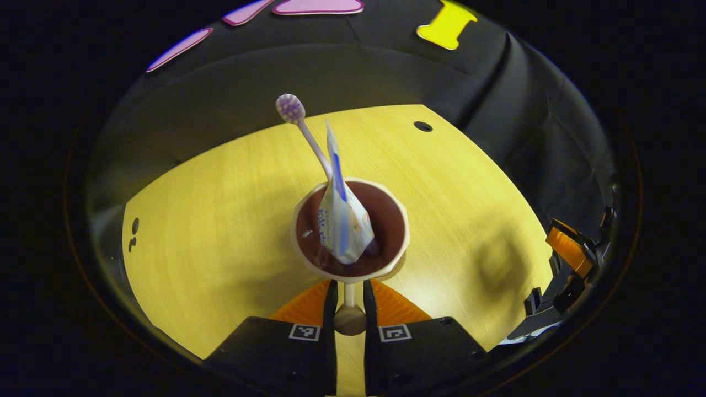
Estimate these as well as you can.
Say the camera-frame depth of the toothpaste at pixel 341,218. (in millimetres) 83 millimetres
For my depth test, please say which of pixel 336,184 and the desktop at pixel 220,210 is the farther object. the desktop at pixel 220,210
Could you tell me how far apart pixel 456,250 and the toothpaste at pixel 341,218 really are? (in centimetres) 24 centimetres
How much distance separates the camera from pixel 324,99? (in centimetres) 34 centimetres
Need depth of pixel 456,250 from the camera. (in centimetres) 24 centimetres
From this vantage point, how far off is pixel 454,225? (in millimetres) 262 millimetres
